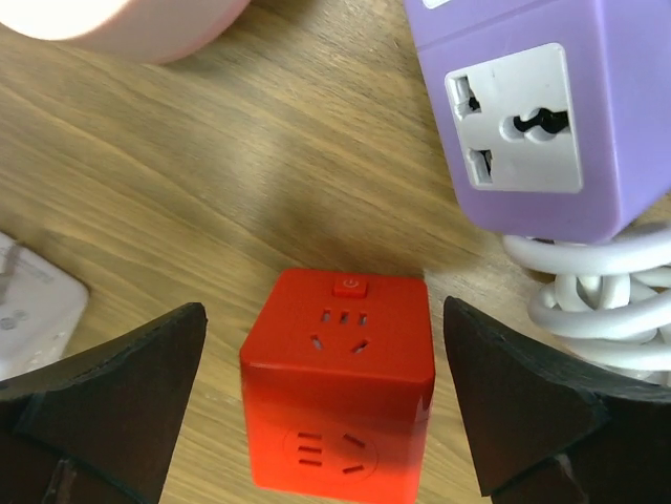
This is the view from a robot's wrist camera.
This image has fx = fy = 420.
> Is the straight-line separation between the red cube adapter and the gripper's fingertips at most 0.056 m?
Yes
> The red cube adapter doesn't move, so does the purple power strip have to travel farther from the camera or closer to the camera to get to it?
Farther
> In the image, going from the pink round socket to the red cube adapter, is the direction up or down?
Down
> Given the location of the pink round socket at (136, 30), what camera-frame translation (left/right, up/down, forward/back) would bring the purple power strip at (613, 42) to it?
Left: 0.099 m; up: 0.010 m; forward: 0.014 m
